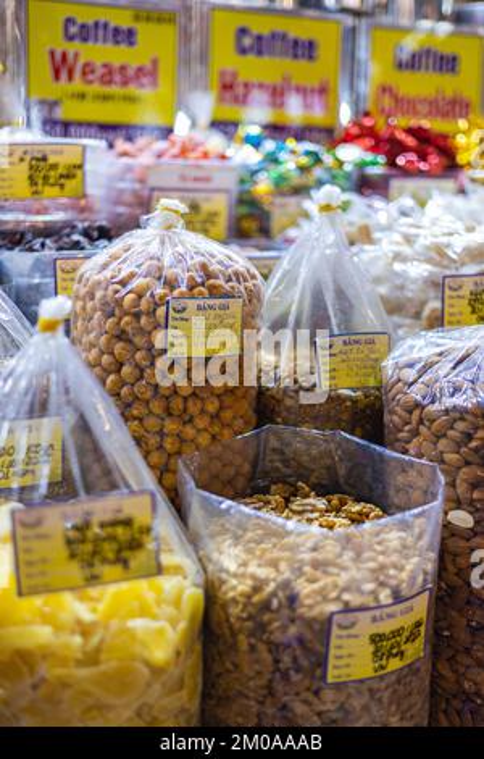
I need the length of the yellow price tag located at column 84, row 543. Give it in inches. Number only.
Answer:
4.5
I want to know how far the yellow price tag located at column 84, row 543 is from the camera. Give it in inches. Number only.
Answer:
45.7
